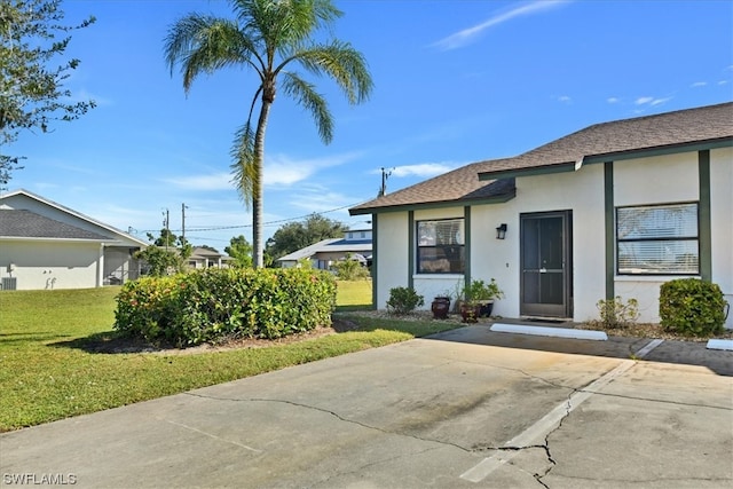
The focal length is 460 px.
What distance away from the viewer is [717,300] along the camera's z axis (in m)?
8.00

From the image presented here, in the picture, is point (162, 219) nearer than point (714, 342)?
No

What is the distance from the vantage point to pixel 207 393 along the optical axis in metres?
5.36

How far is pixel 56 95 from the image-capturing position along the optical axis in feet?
24.7

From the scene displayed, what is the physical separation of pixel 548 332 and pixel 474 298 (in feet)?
7.30

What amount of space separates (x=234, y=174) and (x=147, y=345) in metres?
3.87

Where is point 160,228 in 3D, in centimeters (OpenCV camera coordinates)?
(-2354, -184, 5294)

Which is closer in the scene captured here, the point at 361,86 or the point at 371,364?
the point at 371,364

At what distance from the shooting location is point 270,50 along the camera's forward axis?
31.6 ft

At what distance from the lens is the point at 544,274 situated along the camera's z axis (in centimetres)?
1086

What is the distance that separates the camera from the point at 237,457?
3.52 metres

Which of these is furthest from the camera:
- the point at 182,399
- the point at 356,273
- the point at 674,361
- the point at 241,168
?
the point at 356,273

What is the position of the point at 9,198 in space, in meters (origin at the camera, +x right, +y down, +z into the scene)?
(-20.40, -2.62, 26.44)

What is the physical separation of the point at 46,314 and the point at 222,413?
11877mm

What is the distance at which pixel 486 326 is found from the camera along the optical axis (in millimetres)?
9844

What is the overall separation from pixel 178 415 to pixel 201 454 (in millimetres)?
1146

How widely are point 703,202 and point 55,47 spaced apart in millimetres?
11575

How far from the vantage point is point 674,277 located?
905 cm

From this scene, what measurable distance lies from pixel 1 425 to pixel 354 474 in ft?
11.6

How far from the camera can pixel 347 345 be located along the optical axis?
777cm

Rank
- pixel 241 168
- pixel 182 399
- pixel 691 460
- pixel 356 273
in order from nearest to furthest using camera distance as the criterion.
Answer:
1. pixel 691 460
2. pixel 182 399
3. pixel 241 168
4. pixel 356 273

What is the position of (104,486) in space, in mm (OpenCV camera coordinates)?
(-1770, 1634, 3127)

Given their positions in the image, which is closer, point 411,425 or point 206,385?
point 411,425
